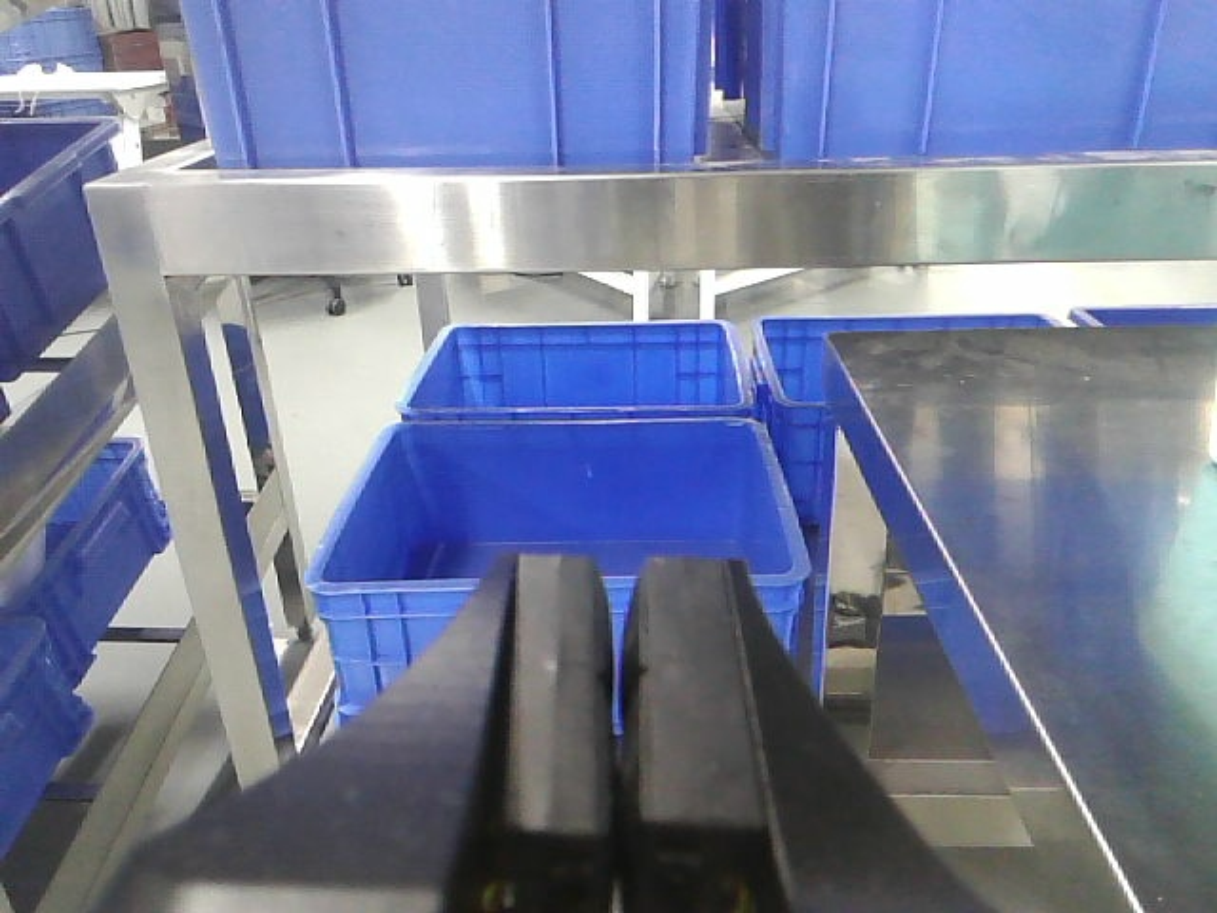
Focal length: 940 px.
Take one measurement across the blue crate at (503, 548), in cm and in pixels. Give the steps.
Physical span ≈ 41.7 cm
Endpoints: (306, 580), (789, 503)
Apparent span = √((789 − 306)² + (580 − 503)²) = 489 px
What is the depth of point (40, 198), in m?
1.040
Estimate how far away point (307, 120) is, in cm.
59.7
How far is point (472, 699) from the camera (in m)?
0.085
